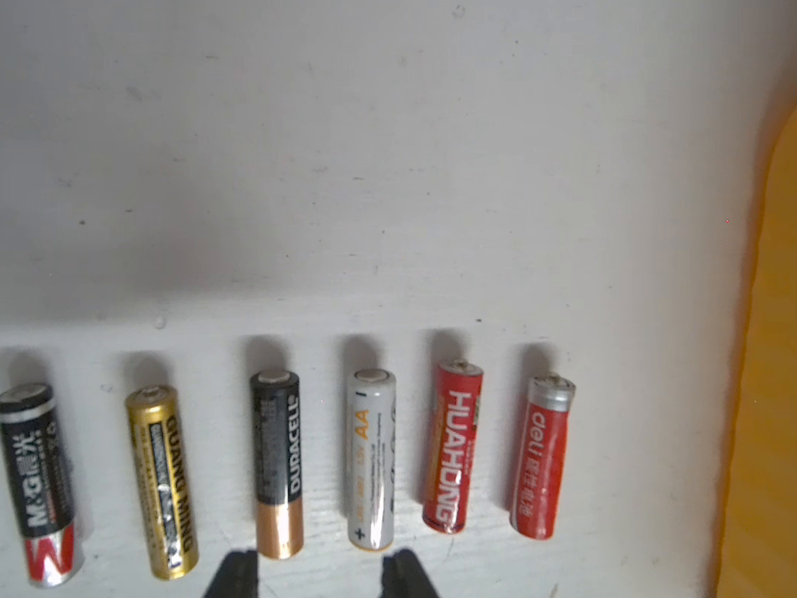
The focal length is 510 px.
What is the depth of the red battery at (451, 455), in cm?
14.4
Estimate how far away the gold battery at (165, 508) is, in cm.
13.0
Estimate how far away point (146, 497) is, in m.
0.133
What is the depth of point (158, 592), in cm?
14.9
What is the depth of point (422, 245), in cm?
14.9
